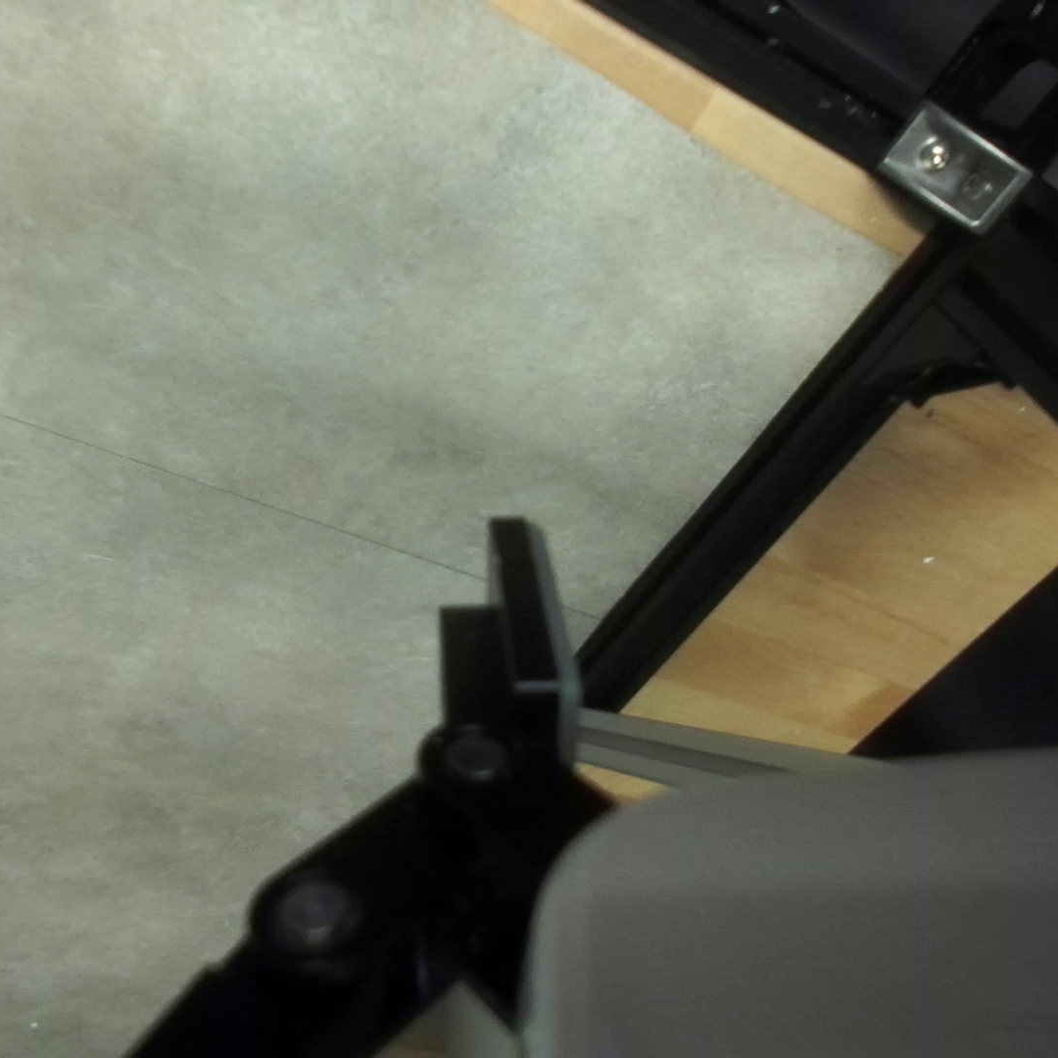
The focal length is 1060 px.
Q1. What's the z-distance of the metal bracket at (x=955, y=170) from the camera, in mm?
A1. That's 294 mm.

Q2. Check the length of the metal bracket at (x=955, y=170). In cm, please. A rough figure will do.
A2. 4 cm or so.

